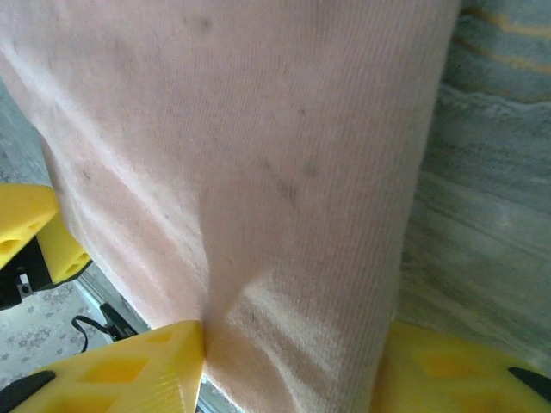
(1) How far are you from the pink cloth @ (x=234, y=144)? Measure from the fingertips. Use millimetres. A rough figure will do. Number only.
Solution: 54
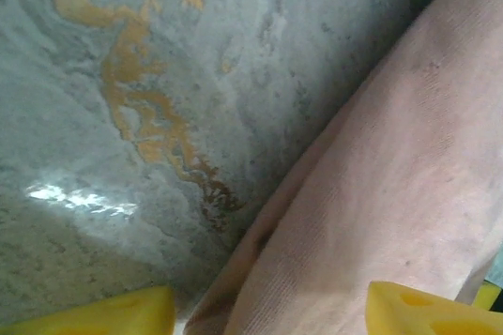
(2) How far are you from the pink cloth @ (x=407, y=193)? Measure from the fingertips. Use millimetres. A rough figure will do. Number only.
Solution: 44
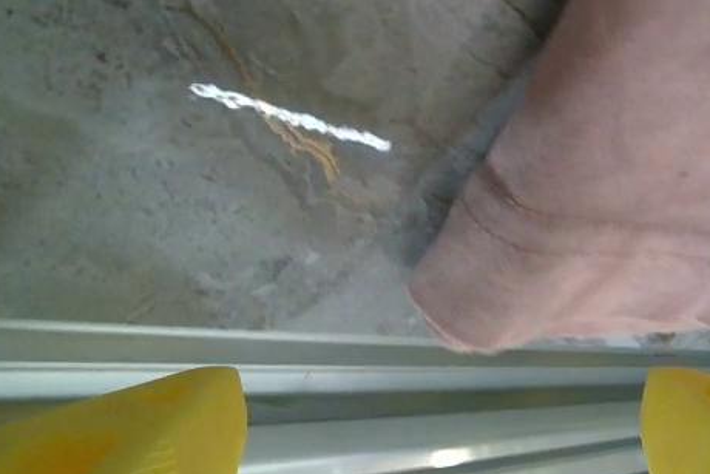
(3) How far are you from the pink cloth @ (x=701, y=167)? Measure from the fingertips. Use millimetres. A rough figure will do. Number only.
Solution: 70
